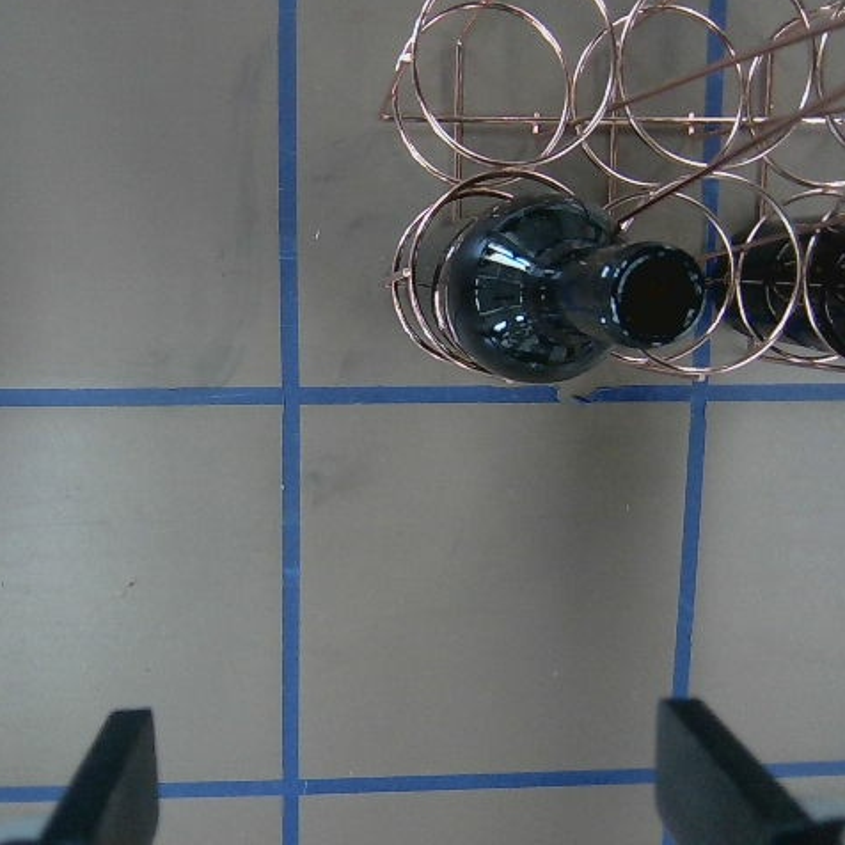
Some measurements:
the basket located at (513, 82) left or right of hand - Right
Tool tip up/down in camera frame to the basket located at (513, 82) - Up
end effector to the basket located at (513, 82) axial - 310 mm
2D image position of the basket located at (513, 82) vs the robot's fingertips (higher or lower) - Higher
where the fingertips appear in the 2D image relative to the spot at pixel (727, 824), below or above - Above
